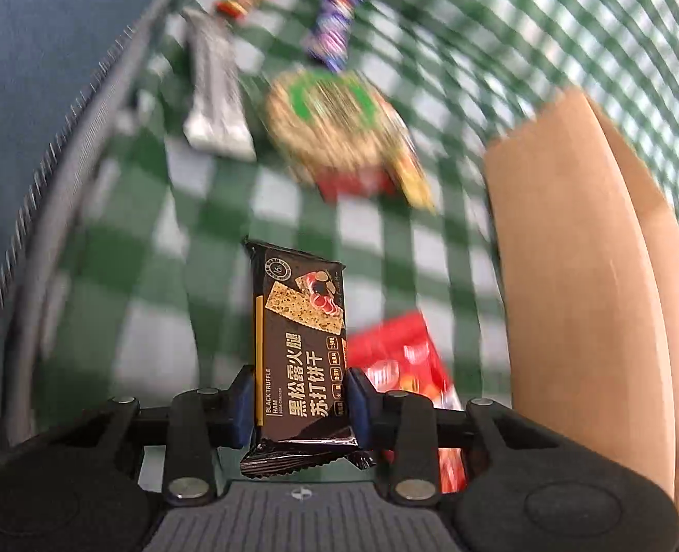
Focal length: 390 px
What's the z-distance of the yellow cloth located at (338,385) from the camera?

No yellow cloth visible.

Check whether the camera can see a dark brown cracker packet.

Yes.

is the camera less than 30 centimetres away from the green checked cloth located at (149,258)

Yes.

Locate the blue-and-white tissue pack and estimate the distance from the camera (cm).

Not found.

